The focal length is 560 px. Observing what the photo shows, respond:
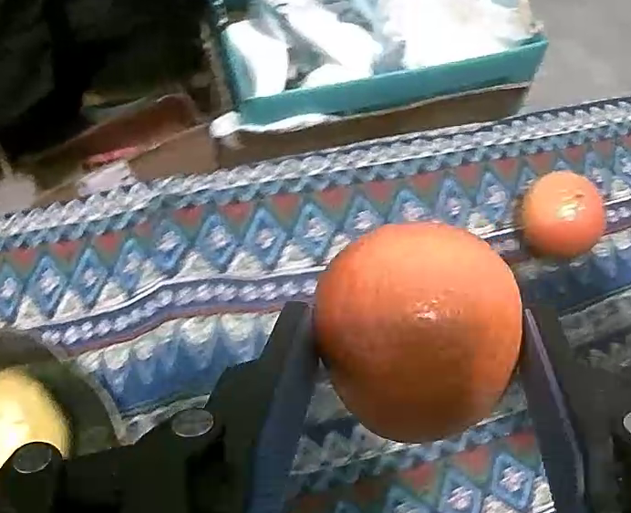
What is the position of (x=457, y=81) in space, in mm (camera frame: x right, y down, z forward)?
(147, -182, 551)

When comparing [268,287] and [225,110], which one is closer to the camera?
[268,287]

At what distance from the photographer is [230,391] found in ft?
0.310

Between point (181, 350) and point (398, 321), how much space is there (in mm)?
263

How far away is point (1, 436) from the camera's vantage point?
0.278m

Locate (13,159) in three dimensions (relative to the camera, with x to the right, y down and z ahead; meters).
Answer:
(-0.523, -0.142, 0.847)

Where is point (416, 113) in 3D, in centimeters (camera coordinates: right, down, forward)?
(10.5, -15.0, 57.1)

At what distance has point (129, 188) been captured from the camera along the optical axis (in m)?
0.413

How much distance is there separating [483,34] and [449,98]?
89 mm

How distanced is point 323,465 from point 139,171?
524mm

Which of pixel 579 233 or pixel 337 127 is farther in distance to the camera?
pixel 337 127

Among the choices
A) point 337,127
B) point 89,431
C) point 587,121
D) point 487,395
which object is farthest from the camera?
point 337,127

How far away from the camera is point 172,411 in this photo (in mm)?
325

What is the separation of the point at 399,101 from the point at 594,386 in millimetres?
501

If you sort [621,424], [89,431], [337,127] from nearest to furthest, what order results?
[621,424] < [89,431] < [337,127]

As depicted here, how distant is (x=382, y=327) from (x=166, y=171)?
67.2cm

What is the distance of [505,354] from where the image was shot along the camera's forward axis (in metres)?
0.106

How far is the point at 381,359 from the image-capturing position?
0.338ft

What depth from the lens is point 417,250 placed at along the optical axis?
0.108 meters

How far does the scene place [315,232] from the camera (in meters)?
0.403

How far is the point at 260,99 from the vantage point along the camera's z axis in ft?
1.639

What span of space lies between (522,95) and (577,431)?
1.996 feet
